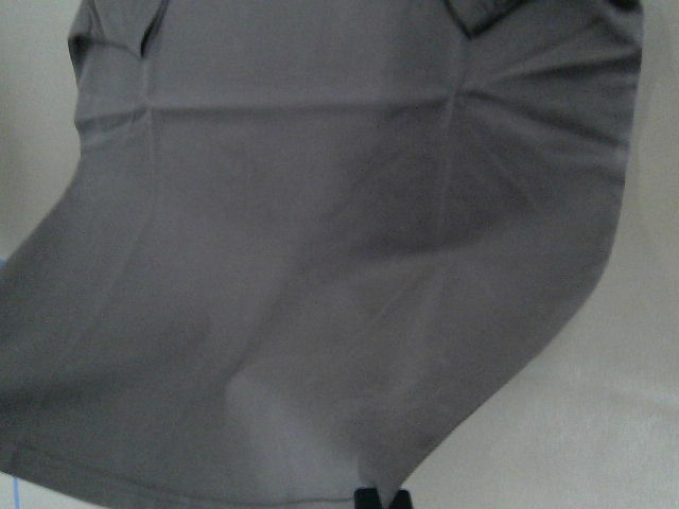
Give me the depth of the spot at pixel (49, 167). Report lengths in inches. 20.8 inches.
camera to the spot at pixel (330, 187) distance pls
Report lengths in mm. 347 millimetres.
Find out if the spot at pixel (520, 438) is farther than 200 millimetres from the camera Yes.
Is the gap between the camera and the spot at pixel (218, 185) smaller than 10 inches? No.
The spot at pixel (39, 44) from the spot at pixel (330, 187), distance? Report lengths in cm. 38.1 centimetres.
